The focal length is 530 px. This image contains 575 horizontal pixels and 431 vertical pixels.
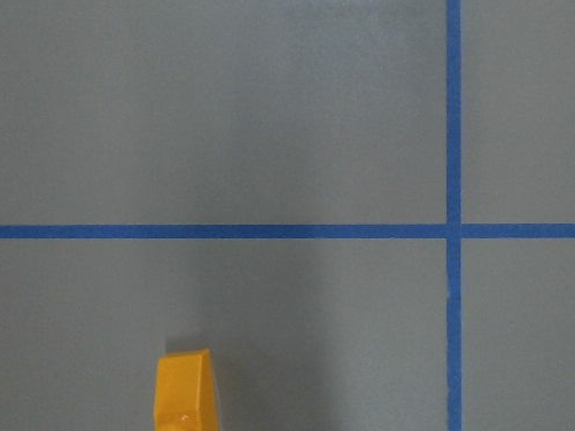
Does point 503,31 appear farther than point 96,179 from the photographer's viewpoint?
No

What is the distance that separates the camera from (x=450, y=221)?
1.187ft

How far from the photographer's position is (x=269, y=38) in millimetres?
382

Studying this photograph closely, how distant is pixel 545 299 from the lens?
352 millimetres

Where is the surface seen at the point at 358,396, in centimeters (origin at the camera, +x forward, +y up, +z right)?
(36.7, -12.7, 5.0)

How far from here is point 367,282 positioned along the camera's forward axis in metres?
0.37

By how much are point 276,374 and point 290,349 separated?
0.069 feet

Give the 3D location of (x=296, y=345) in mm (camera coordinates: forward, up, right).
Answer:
(374, -92, 7)

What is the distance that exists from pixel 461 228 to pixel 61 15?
32.9 centimetres

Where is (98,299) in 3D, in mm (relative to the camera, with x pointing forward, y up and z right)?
(394, -62, -138)

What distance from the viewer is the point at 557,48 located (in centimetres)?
35.6

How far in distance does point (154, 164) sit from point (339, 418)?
0.737 feet

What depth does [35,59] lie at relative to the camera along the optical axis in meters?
0.41

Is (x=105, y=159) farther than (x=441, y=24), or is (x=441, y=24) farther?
(x=105, y=159)

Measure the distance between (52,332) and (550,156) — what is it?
14.83 inches

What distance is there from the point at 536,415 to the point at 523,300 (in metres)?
0.08

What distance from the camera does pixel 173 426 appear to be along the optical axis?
331 millimetres

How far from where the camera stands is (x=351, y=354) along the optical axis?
1.208ft

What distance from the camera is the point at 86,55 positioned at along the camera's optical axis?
400 millimetres

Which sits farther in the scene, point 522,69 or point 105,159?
point 105,159

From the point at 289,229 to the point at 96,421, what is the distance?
0.653 feet
